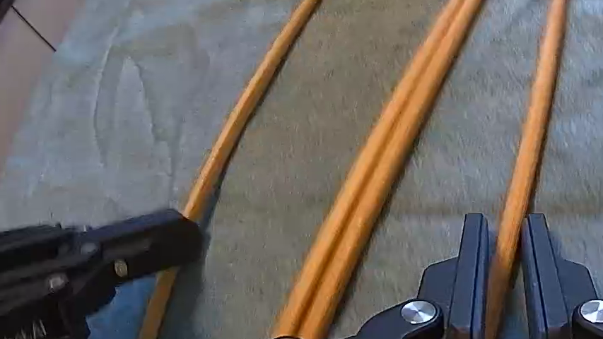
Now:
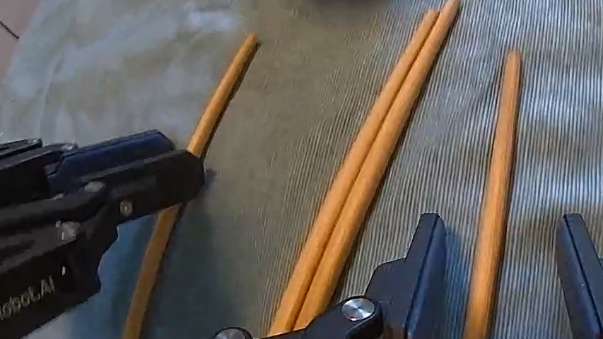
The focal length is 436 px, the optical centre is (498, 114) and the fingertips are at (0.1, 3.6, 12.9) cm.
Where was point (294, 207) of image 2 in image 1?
[372, 91]
